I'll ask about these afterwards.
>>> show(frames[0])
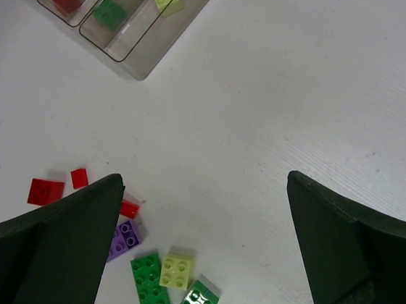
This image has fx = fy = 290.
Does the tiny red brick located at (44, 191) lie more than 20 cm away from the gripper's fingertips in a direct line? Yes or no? yes
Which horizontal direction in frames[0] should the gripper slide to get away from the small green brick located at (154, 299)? right
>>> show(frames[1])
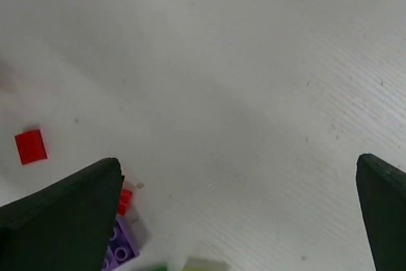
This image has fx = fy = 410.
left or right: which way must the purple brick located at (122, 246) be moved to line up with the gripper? right
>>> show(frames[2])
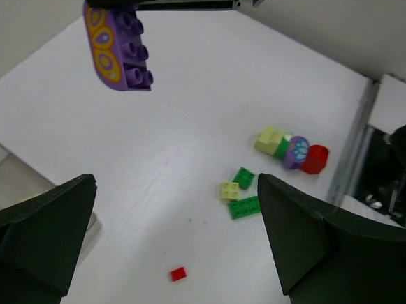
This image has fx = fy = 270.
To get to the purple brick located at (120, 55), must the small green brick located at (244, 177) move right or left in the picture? left
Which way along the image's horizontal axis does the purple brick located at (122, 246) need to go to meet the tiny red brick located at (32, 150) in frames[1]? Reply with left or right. left
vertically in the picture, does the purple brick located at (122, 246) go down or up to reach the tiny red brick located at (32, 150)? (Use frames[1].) up
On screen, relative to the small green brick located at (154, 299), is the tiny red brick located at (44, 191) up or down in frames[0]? up
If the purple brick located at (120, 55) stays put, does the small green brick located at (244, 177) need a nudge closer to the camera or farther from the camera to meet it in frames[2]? closer
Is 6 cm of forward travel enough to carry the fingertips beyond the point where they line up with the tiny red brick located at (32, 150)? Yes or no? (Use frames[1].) no
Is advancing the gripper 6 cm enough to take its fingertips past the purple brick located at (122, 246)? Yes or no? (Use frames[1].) yes
